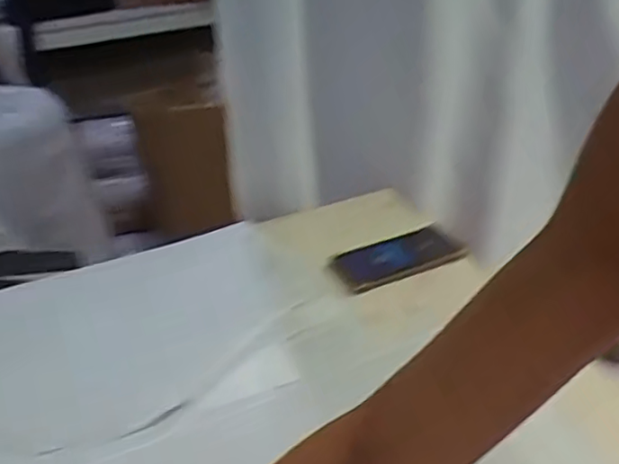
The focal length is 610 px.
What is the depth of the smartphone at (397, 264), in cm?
78.6
